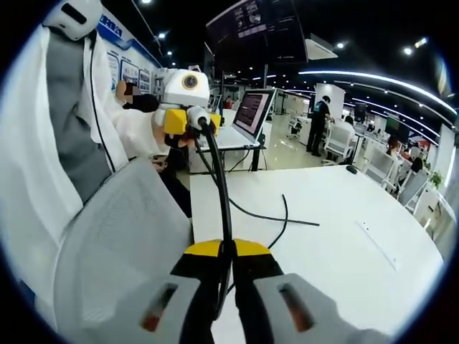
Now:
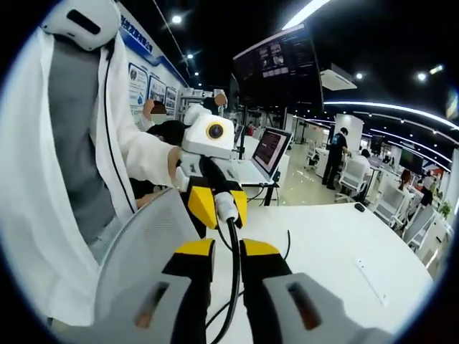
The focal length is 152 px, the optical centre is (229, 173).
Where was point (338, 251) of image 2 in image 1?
[339, 214]
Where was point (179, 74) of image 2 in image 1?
[151, 55]
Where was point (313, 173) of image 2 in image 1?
[296, 141]
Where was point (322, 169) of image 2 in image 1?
[305, 137]
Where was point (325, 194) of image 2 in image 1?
[310, 161]
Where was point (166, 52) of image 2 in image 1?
[136, 35]
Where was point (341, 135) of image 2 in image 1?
[323, 102]
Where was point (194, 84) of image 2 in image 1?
[168, 63]
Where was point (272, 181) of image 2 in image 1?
[257, 143]
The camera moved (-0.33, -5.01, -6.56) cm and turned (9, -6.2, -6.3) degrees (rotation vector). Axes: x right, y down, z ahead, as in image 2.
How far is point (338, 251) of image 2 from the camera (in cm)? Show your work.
Match in image 1: (339, 214)
Lens distortion: too large to triangulate
Depth by eye: about 43.9 cm
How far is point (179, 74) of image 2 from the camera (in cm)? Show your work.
Match in image 1: (151, 55)
Lens distortion: too large to triangulate
Depth by eye: about 328.1 cm
